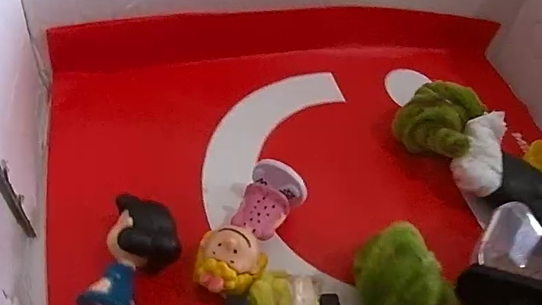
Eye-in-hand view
Sweeping your gaze from the left side of the picture, which of the dark-haired figurine located at column 144, row 240 or the yellow-haired figurine located at column 229, row 259 would you notice earlier?
The dark-haired figurine
In a list sorted by increasing x-coordinate, would an object exactly at the image centre come after or before the green fuzzy ball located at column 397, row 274?
Before
If the yellow-haired figurine located at column 229, row 259 should be pushed away from the dark-haired figurine located at column 144, row 240, do the fingers go on its left or right side in the camera image?
Left
Imagine arms parked at each side of the frame. Which arm, right or left, would need to stretch more to reach the green fuzzy ball?
Left
